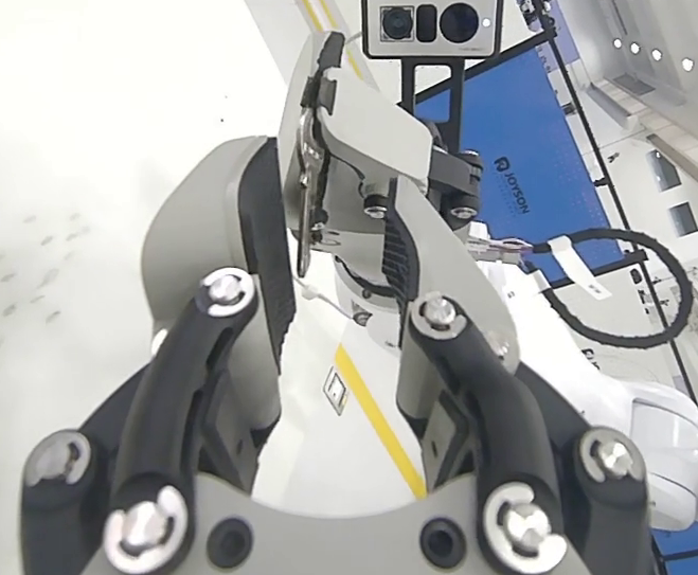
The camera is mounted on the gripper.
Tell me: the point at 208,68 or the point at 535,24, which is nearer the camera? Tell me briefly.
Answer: The point at 208,68 is closest.
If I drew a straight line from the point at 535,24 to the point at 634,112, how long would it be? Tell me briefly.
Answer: Somewhere around 7.10 meters.
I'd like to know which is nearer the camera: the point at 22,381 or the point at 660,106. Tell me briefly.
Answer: The point at 22,381, it seems.
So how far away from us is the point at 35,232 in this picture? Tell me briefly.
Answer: That's 0.26 meters.
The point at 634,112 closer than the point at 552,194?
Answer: No.
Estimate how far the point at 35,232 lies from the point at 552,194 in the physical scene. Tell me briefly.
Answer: About 2.95 meters apart.
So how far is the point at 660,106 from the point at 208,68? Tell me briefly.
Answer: About 10.27 meters.
